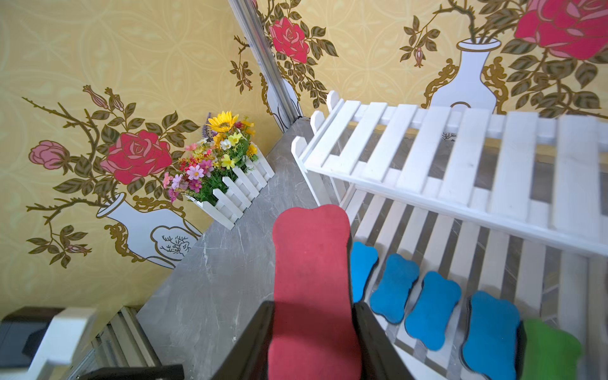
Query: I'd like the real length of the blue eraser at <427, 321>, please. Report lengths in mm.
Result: around 66 millimeters
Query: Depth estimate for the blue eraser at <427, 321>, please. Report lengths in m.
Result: around 0.218 meters
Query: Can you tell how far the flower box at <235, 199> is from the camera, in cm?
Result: around 56.9 centimeters
